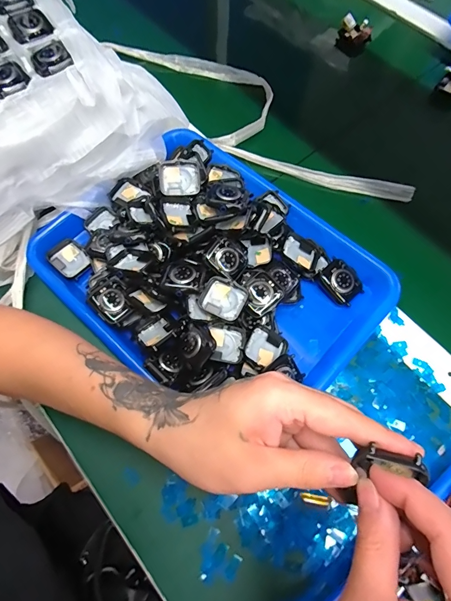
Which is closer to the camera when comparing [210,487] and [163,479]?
[210,487]

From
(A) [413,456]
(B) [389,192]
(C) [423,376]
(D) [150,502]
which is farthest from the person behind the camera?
(B) [389,192]

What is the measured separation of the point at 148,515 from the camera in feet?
1.040

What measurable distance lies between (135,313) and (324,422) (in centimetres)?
23.1

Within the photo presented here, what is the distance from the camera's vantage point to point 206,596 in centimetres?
29.7

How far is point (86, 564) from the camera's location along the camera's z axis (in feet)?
1.215

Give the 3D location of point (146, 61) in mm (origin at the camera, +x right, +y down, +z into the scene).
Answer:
(-118, -357, 537)

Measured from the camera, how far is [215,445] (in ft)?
0.642

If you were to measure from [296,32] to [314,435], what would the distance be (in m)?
0.828

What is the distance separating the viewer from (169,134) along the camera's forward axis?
43.9 centimetres

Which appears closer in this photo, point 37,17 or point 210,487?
point 210,487

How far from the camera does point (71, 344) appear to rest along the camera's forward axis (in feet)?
0.891

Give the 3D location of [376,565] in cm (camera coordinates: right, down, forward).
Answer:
(7.0, 12.4, 16.8)

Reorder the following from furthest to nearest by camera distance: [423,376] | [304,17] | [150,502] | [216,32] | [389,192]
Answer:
1. [216,32]
2. [304,17]
3. [389,192]
4. [423,376]
5. [150,502]

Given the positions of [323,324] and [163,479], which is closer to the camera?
[163,479]

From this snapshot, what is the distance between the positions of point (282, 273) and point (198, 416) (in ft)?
0.656

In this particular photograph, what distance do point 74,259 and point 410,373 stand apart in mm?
376

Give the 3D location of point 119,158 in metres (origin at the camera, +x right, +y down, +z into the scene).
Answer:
(-0.120, -0.161, 0.407)

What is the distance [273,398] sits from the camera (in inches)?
7.53

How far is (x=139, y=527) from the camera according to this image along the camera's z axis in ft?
1.030

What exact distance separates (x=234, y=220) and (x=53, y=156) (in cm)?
19.1

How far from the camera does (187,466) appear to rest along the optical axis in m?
0.201

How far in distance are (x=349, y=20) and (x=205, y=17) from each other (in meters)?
0.485
